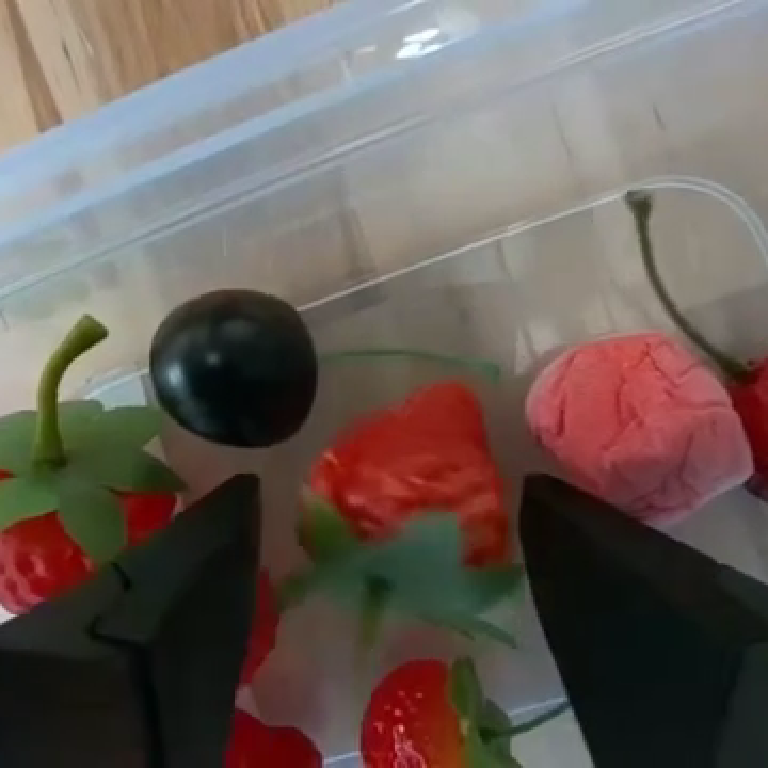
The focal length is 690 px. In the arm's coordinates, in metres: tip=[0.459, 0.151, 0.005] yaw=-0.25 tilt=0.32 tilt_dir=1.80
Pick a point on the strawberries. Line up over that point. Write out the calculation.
Strawberries: at (406, 474)
Where the gripper would land: (406, 511)
Error right in the picture ≈ 0.001 m
Error up in the picture ≈ 0.008 m
Picture right, in the arm's axes = (cos(yaw), sin(yaw)) = (cos(-0.25), sin(-0.25)) = (0.969, -0.247)
Picture up, in the arm's axes = (-sin(yaw), cos(yaw)) = (0.247, 0.969)
Move = error right × picture right + error up × picture up = 0.001 × (0.969, -0.247) + 0.008 × (0.247, 0.969) = (0.003, 0.008) m
New position = tip + move = (0.459, 0.151) + (0.003, 0.008) = (0.462, 0.159) m
Distance to move = √(0.003² + 0.008²) = 0.009 m
Lined up to begin with (within 0.02 m)? 0.009 < 0.02, so yes
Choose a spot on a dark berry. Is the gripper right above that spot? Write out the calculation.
Dark berry: at (233, 368)
Where the gripper would land: (406, 511)
Error right in the picture ≈ -0.023 m
Error up in the picture ≈ 0.023 m
Picture right, in the arm's axes = (cos(yaw), sin(yaw)) = (cos(-0.25), sin(-0.25)) = (0.969, -0.247)
Picture up, in the arm's axes = (-sin(yaw), cos(yaw)) = (0.247, 0.969)
Move = error right × picture right + error up × picture up = -0.023 × (0.969, -0.247) + 0.023 × (0.247, 0.969) = (-0.017, 0.028) m
New position = tip + move = (0.459, 0.151) + (-0.017, 0.028) = (0.442, 0.179) m
Distance to move = √((-0.017)² + 0.028²) = 0.033 m
Lined up (within 0.02 m)? 0.033 ≥ 0.02, so no
